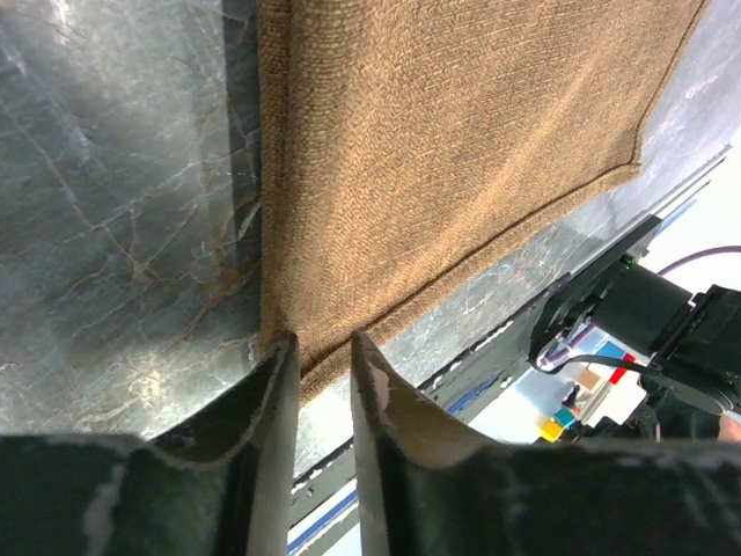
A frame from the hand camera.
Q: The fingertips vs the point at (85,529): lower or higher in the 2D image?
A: Higher.
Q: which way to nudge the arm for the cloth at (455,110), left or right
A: Right.
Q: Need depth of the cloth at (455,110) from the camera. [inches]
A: About 5.5 inches.
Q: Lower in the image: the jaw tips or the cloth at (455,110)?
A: The jaw tips.
